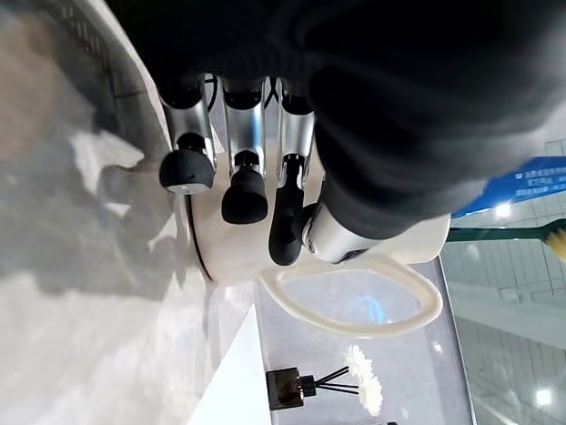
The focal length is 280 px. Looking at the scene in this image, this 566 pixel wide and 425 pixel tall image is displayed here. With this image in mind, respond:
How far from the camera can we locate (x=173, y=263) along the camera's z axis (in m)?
0.116

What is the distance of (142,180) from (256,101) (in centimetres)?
6.4

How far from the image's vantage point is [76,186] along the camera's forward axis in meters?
0.066

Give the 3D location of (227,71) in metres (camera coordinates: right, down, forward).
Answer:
(-0.013, -0.033, 0.070)

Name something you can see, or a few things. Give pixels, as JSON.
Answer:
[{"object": "looped handle", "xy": [355, 294]}]

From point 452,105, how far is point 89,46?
0.092 meters

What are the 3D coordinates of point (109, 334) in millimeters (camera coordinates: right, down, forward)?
(-42, 29, 67)

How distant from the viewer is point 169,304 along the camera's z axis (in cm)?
10.4

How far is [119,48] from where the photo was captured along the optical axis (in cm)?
10.0

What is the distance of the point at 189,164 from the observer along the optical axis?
0.362 feet

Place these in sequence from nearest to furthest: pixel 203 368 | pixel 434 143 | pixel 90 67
pixel 434 143 → pixel 90 67 → pixel 203 368

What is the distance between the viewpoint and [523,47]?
0.038 m

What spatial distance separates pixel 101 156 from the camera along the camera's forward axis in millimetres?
78

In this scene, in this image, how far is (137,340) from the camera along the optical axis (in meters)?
0.078

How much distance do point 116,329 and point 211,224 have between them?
0.097m

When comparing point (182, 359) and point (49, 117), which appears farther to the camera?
point (182, 359)

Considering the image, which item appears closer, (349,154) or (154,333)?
(349,154)

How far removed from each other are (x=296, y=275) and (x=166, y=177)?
9.2 cm
